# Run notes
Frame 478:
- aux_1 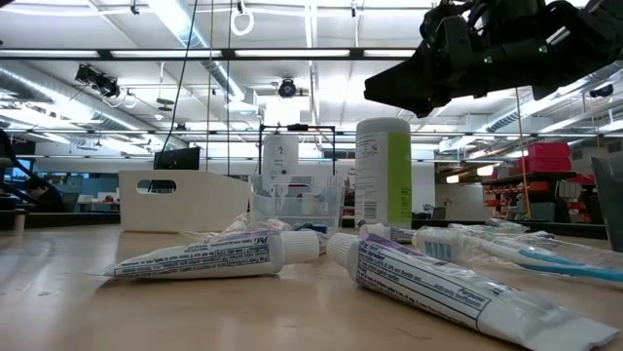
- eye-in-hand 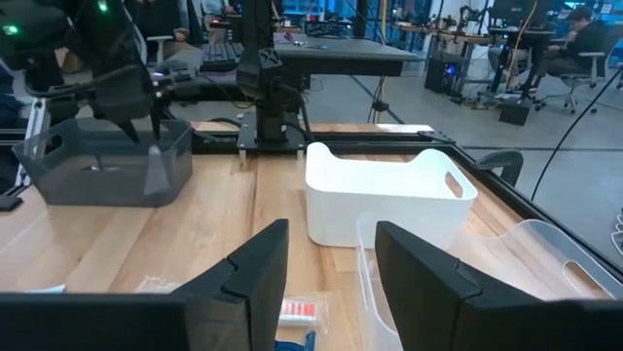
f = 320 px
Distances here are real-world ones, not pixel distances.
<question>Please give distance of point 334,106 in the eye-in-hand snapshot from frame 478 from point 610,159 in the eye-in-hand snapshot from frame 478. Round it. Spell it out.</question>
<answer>Two hundred fifty-six centimetres</answer>
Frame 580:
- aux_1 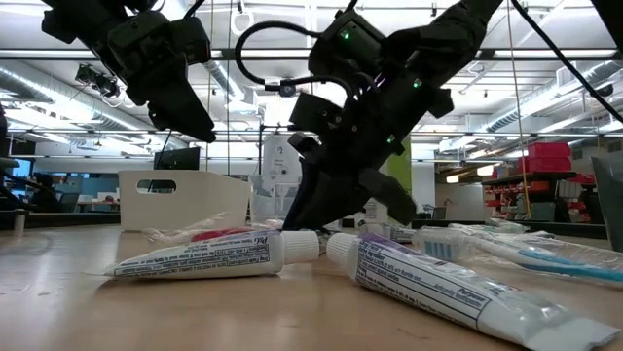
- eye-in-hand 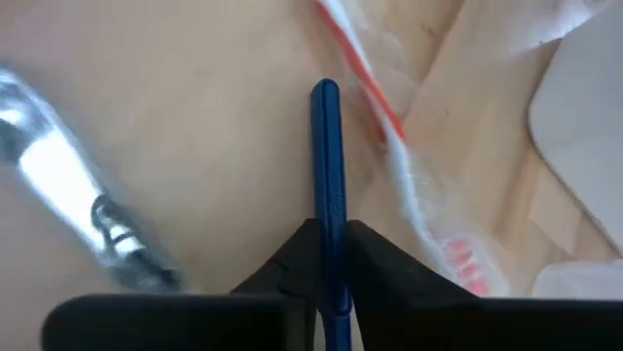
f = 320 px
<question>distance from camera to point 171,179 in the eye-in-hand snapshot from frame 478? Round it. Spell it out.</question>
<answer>Forty-three centimetres</answer>
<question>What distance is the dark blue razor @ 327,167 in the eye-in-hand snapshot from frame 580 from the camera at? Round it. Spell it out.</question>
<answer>Eleven centimetres</answer>
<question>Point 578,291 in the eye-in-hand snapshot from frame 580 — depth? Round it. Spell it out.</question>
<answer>Seventeen centimetres</answer>
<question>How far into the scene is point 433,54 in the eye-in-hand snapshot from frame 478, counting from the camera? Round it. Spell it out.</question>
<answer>Four hundred twenty-two centimetres</answer>
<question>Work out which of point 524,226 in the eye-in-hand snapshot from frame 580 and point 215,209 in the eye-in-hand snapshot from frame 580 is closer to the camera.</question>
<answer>Point 215,209 in the eye-in-hand snapshot from frame 580</answer>
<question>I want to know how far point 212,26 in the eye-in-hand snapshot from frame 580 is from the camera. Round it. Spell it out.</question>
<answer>Eleven centimetres</answer>
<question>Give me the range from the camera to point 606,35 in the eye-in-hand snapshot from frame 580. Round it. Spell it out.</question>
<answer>Eighteen centimetres</answer>
